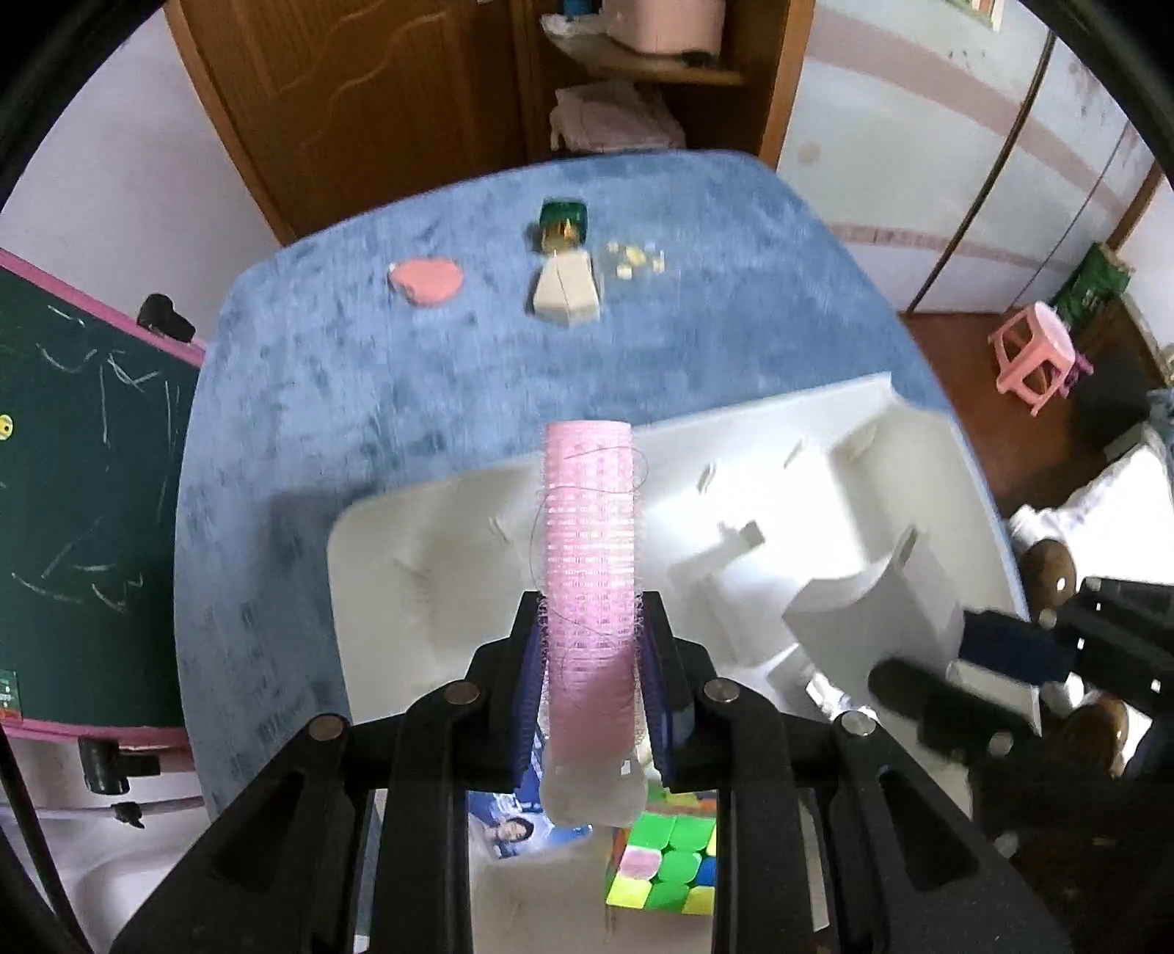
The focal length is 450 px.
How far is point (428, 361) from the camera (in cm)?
30.3
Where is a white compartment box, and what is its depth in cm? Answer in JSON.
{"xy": [866, 412], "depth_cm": 22.0}
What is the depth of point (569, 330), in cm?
30.8
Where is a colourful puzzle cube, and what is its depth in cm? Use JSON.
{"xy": [665, 859], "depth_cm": 14.5}
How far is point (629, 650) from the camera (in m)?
0.101
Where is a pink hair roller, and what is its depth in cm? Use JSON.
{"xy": [589, 544], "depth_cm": 10.5}
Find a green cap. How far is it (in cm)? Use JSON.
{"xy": [564, 218], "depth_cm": 31.4}
